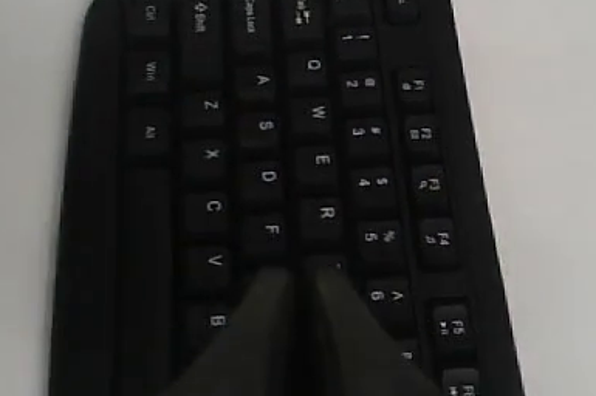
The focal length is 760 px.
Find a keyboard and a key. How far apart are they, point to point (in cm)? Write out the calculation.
Keyboard: at (276, 121), depth ≈ 26.5 cm
Key: at (437, 234), depth ≈ 24.9 cm
Offset in the image plane ≈ 6.5 cm
Depth offset = 26.5 - 24.9 = 1.6 cm
Straight-line distance = sqrt(offset in the image plane^2 + depth offset^2) = sqrt(6.5^2 + 1.6^2) = 6.7 cm
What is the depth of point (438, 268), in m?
0.246
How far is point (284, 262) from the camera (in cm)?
24.7
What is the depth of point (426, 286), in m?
0.245
